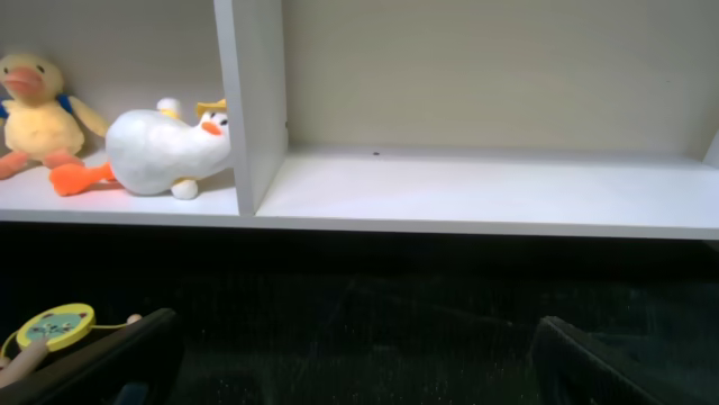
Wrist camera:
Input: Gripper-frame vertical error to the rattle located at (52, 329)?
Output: Down: 15.1 centimeters.
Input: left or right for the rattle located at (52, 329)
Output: Left.
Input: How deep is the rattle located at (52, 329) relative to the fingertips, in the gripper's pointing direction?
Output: Approximately 13.3 centimeters.
